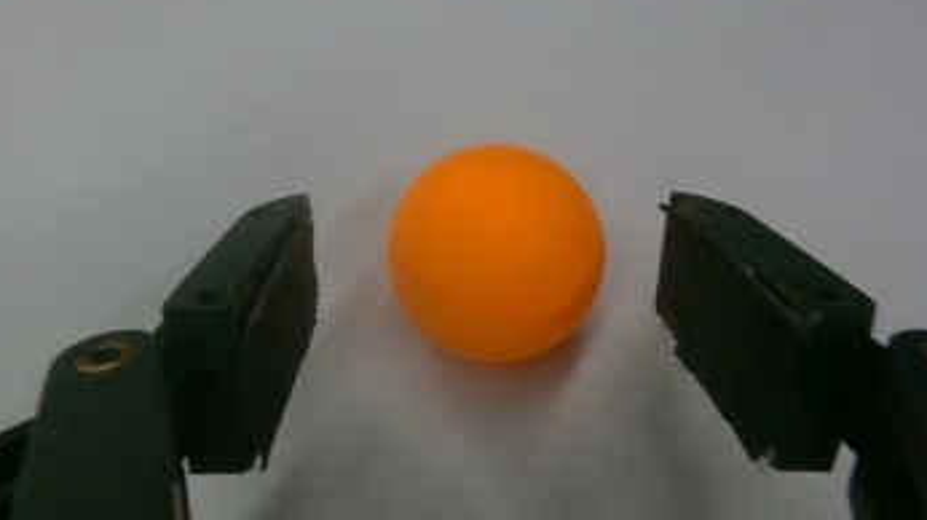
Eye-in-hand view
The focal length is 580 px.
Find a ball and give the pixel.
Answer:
[494, 247]
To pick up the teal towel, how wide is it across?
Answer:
Can't see any teal towel
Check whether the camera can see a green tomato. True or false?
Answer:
False
